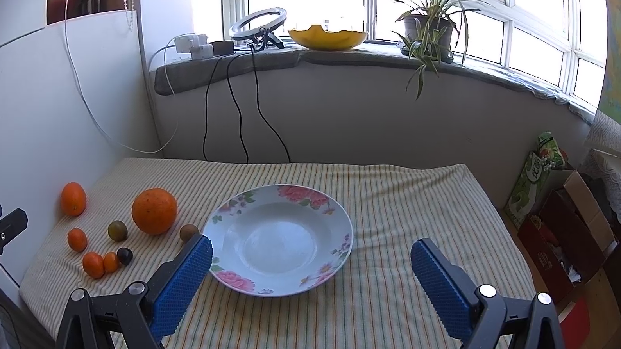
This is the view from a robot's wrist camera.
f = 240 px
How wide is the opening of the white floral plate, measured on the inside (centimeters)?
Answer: 16.1
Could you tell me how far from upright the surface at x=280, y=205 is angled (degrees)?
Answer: 60
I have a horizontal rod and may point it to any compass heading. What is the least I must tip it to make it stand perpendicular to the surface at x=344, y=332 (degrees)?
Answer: 90
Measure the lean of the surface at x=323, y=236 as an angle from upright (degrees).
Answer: 58
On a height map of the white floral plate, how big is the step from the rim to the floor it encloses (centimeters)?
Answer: 2.7
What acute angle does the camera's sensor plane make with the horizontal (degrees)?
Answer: 56
